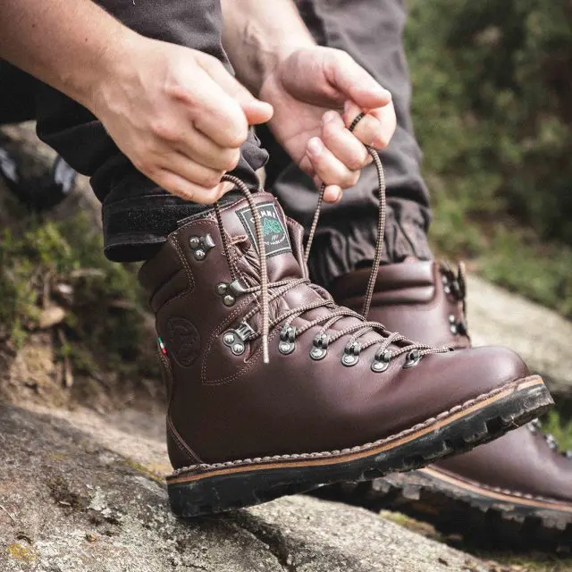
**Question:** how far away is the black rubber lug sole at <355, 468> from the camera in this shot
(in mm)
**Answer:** ~852mm.

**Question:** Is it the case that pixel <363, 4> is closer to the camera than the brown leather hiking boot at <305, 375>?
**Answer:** No.

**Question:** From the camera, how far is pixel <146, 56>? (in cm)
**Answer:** ~77.6cm.

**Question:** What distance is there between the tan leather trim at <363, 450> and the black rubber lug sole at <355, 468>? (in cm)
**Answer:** ~1.4cm.

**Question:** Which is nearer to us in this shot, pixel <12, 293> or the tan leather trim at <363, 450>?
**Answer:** The tan leather trim at <363, 450>.

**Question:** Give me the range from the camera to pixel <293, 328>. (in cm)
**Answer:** ~88.5cm.

